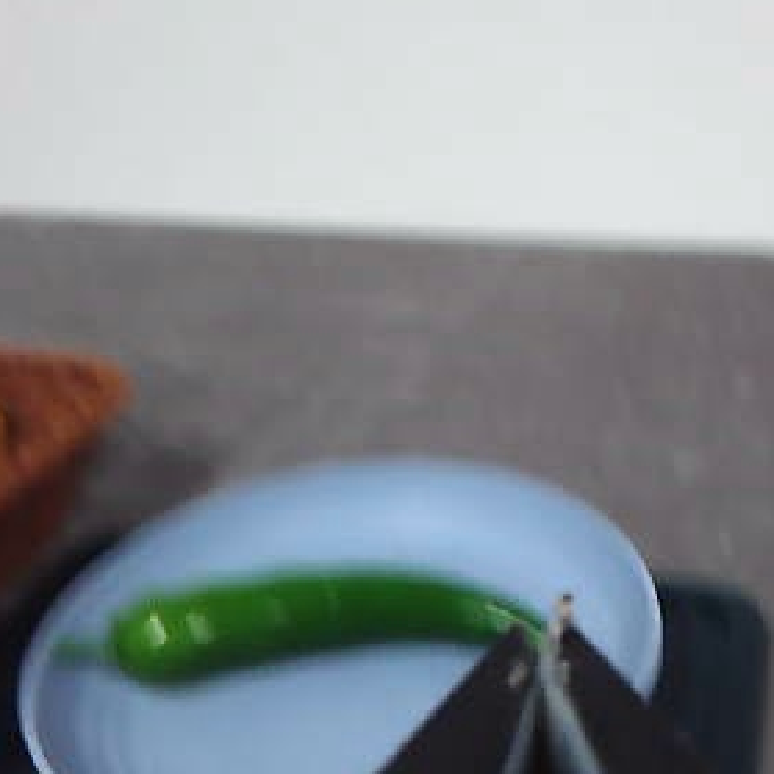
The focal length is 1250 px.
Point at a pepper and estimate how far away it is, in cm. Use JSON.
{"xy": [245, 622], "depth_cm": 40.1}
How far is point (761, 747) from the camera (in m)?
0.39
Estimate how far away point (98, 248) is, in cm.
79.9
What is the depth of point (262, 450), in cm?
55.9
